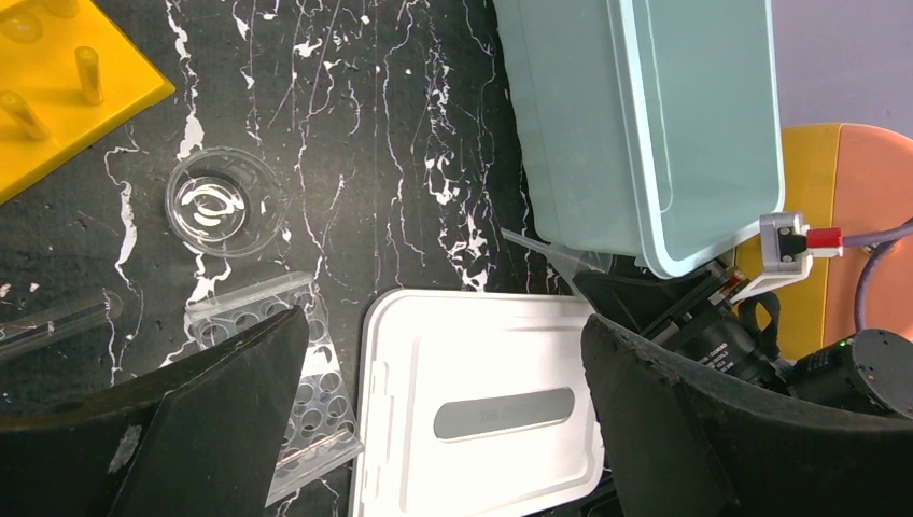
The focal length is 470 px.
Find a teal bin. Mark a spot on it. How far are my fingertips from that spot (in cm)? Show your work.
Where the fingertips would meet: pixel (440, 318), depth ≈ 14.9 cm
Teal bin: pixel (701, 108), depth ≈ 45.9 cm
Ahead = object depth - fingertip depth = 45.9 - 14.9 = 31.0 cm
Right of the fingertips ≈ 25.4 cm
Down from the fingertips ≈ -17.2 cm
Total distance = √(ahead² + right² + down²) = √(31.0² + 25.4² + (-17.2)²) = 43.6 cm
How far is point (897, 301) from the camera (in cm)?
38.2
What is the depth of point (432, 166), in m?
0.387
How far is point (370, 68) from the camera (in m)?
0.352
